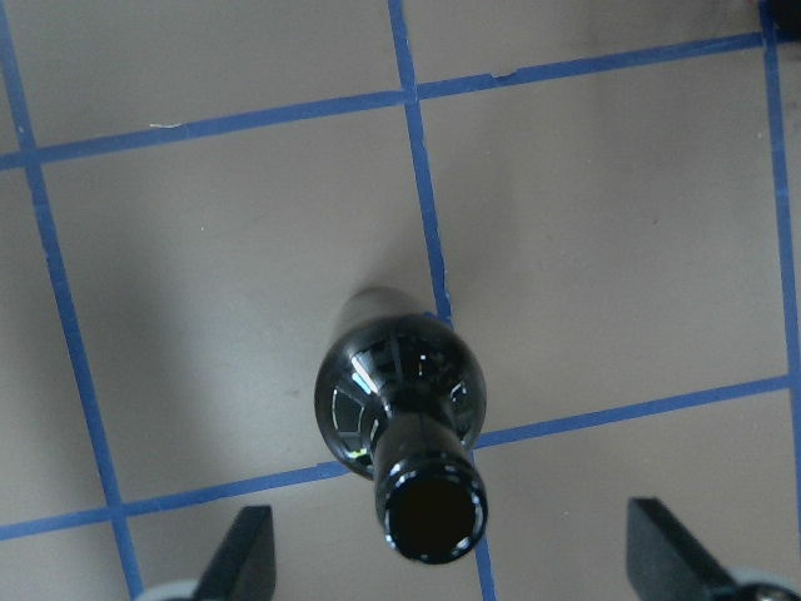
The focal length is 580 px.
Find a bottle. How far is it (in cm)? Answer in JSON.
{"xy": [398, 391], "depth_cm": 21.1}
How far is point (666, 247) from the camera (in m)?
0.394
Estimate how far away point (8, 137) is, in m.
0.354
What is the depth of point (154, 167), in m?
0.363
